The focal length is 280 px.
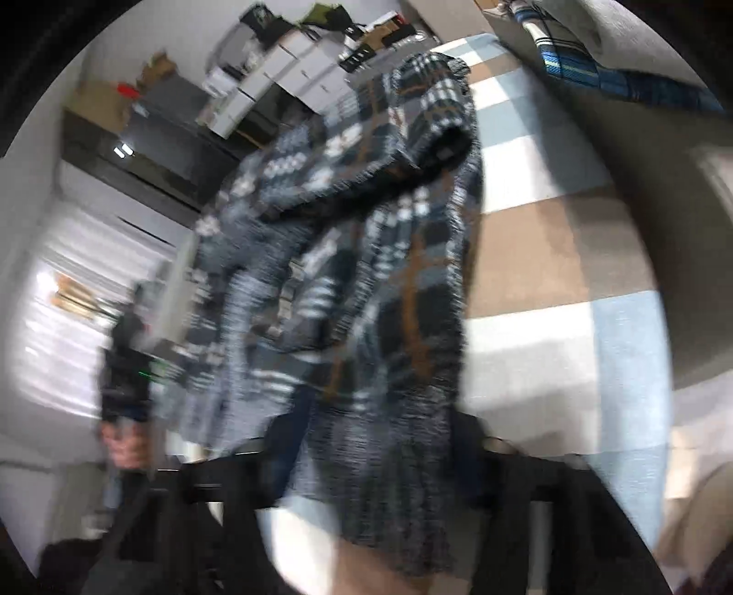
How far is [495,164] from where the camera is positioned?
14.5 cm

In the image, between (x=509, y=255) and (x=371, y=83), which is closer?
(x=509, y=255)

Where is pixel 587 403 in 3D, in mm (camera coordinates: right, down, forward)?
(82, 33, 79)

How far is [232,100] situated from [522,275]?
189.5cm

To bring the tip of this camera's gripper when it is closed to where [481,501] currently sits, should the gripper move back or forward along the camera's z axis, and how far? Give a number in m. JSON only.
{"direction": "back", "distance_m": 0.070}

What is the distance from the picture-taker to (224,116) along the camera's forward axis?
1280 mm

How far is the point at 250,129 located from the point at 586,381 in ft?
7.225

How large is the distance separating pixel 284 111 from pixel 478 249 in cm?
193.3

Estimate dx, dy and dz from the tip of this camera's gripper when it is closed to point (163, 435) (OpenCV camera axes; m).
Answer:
(-0.333, 0.158, 0.208)

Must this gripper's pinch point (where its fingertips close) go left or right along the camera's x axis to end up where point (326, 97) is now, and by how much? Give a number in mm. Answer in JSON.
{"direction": "left", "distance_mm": 236}

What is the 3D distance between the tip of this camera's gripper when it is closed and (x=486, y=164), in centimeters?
15.4

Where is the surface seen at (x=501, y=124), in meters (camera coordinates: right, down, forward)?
(0.096, -0.138, 0.151)

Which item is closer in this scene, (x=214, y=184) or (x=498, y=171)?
(x=498, y=171)

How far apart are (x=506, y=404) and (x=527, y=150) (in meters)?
0.148

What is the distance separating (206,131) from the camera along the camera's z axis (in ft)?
4.623

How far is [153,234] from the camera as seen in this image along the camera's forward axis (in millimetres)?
2292

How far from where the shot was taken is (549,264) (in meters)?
0.107

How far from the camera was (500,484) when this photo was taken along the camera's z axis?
0.057 m

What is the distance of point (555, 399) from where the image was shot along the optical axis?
3.48 inches

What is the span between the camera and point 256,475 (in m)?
0.070

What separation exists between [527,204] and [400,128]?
0.339 feet

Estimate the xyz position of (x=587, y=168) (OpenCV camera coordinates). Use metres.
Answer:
(0.119, -0.081, 0.102)

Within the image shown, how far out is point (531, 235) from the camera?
0.118m

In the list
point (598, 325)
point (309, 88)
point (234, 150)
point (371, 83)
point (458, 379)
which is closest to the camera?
point (598, 325)

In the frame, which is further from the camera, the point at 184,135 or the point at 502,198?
the point at 184,135

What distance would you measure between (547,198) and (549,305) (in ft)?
0.199

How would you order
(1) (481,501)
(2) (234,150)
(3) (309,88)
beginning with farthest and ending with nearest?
(2) (234,150)
(3) (309,88)
(1) (481,501)
